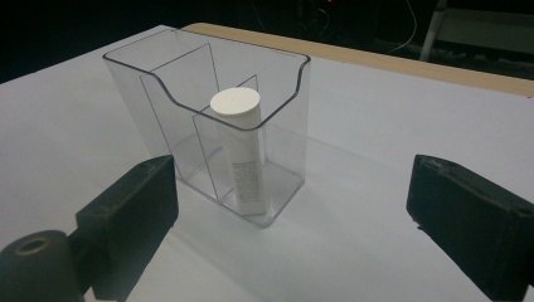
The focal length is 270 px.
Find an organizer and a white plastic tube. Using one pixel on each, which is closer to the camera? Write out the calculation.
Organizer: at (176, 66), depth ≈ 18.1 cm
White plastic tube: at (234, 103), depth ≈ 15.1 cm
Compare the depths: 15.1 < 18.1
Closer: white plastic tube
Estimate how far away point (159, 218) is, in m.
0.079
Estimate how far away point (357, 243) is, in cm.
17.6
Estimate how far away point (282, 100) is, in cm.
18.3
